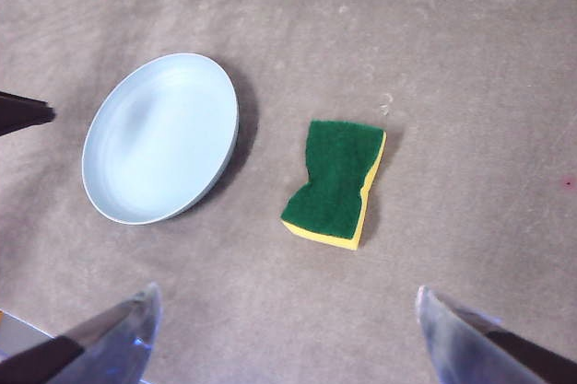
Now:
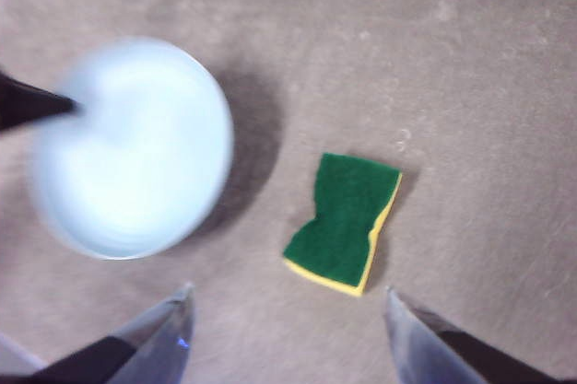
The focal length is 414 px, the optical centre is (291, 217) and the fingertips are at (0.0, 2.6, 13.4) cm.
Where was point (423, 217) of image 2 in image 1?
[409, 173]
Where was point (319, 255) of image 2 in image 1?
[314, 215]
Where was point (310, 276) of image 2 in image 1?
[308, 236]
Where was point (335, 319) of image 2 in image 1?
[334, 273]
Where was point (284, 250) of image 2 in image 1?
[281, 214]
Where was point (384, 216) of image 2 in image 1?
[373, 174]
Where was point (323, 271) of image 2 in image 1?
[319, 228]
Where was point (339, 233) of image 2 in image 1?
[331, 191]
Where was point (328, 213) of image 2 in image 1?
[320, 175]
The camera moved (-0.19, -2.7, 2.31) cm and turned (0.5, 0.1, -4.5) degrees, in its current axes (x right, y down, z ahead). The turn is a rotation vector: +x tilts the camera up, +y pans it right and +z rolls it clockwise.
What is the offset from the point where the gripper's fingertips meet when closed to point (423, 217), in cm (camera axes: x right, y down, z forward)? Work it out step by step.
In image 1: (409, 173)
Lens distortion: small
Without the rotation = (409, 173) rotated by (-0.5, -0.1, 4.5) degrees = (411, 186)
Shift in y = 186 - 217 = -31 px
Pixels from centre = 186 - 217 = -31 px
Depth = (focal length · move down - pixels from centre · move ahead) / shift = (414 · (-2.7) - (-31) · 2.31) / (-31) = (-1117.8 - (-71.61)) / (-31) = -1046.19 / (-31) = 33.7 cm
Right of the camera = (x - centre x) · depth / focal length = (423 - 291) · 33.7 / 414 = 10.7 cm
Down from the camera = (y - centre y) · depth / focal length = (217 - 217) · 33.7 / 414 = 0.0 cm
Offset = (right, down, depth) - fingertips = (10.7, 0.0, 33.7) - (0.0, 2.6, 13.4) = (10.7, -2.6, 20.3) cm
Would the fingertips close on that exact spot? no
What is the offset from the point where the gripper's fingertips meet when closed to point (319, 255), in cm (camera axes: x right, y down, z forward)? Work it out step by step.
In image 1: (314, 215)
Lens distortion: small
Without the rotation = (314, 215) rotated by (-0.5, -0.1, 4.5) degrees = (313, 220)
Shift in y = 220 - 255 = -35 px
Pixels from centre = 220 - 217 = 3 px
Depth = (focal length · move down - pixels from centre · move ahead) / shift = (414 · (-2.7) - 3 · 2.31) / (-35) = (-1117.8 - 6.93) / (-35) = -1124.73 / (-35) = 32.1 cm
Right of the camera = (x - centre x) · depth / focal length = (319 - 291) · 32.1 / 414 = 2.2 cm
Down from the camera = (y - centre y) · depth / focal length = (255 - 217) · 32.1 / 414 = 2.9 cm
Offset = (right, down, depth) - fingertips = (2.2, 2.9, 32.1) - (0.0, 2.6, 13.4) = (2.2, 0.3, 18.7) cm
Would the fingertips close on that exact spot? no
